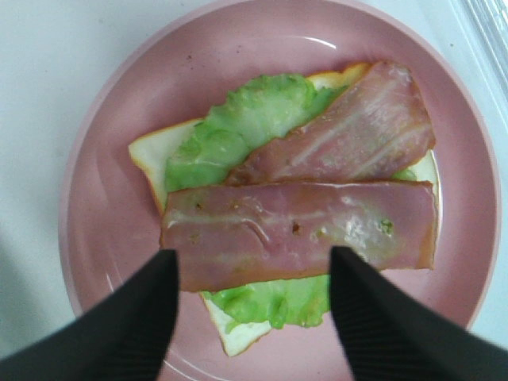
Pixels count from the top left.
Operator: the round pink plate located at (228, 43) less than 2 inches from the end effector fingertips
Robot: No
Operator: From fingertips to the half-built bread-lettuce-bacon sandwich, what's the distance in inches? Answer in a sentence.
Robot: The distance separating the half-built bread-lettuce-bacon sandwich from the fingertips is 2.6 inches.
